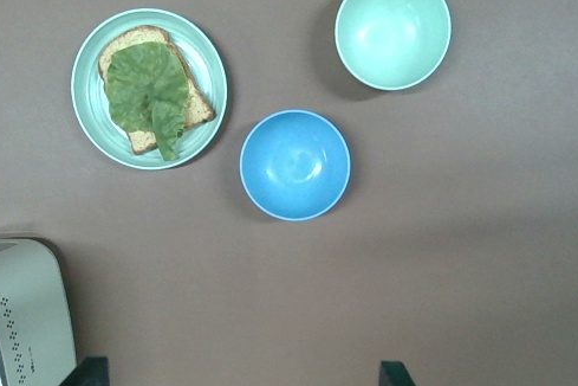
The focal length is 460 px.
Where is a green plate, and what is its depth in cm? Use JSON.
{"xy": [200, 53], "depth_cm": 58.6}
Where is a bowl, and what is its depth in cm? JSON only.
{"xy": [394, 17], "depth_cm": 57.5}
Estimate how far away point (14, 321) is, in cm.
51.2
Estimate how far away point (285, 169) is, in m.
0.612
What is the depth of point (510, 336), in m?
0.645
